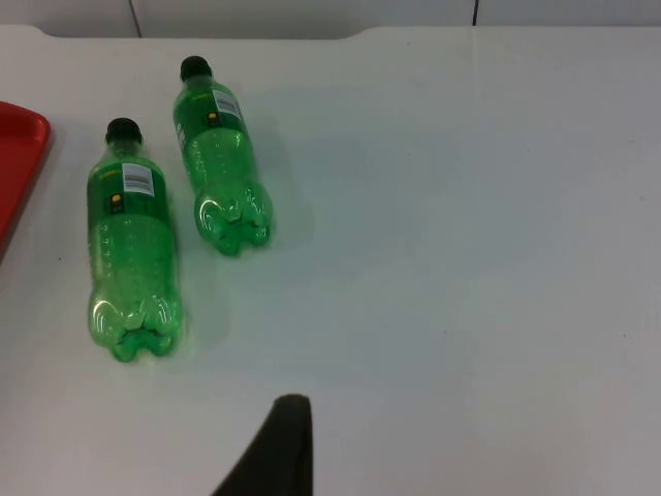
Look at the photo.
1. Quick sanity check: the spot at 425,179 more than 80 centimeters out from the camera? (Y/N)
N
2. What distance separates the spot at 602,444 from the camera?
40.3 centimeters
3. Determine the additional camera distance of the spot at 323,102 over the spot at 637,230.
12.8 centimeters
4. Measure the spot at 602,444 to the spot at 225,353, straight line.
25.9 centimeters
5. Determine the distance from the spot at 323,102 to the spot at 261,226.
20.7 centimeters
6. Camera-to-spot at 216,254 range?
51.8 centimeters
